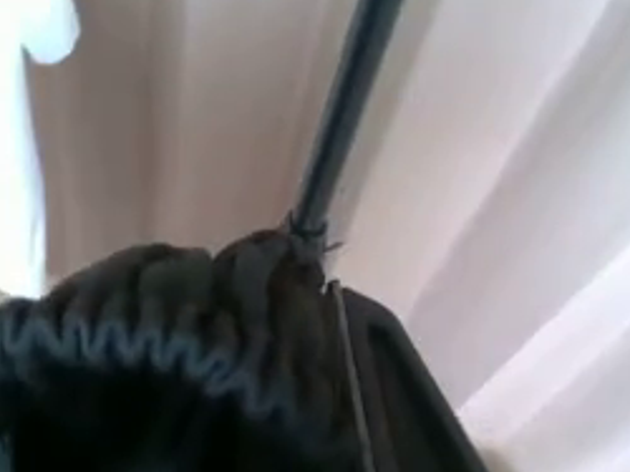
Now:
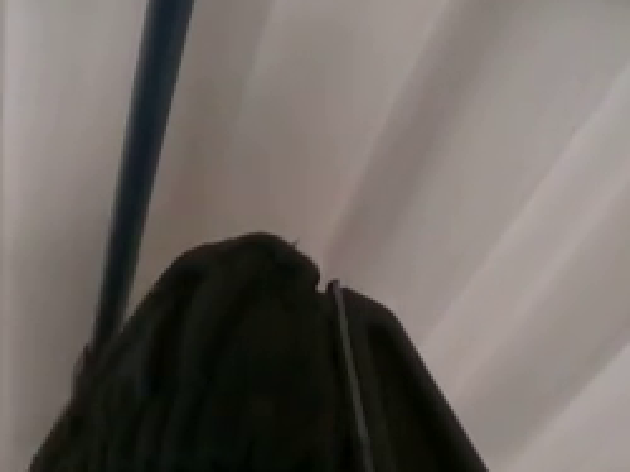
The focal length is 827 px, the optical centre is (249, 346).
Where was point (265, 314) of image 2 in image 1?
on the gripper
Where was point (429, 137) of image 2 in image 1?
out of view
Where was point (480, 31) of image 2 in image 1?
out of view
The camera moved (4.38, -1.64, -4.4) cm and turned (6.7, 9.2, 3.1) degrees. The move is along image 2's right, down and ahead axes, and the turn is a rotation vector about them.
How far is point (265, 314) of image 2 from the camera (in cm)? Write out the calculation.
Same point in image 1: it moves with the camera, so can't triangulate
Depth ≈ 10.2 cm
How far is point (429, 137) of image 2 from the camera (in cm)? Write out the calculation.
Same point in image 1: out of view, so can't triangulate
Depth ≈ 68.0 cm
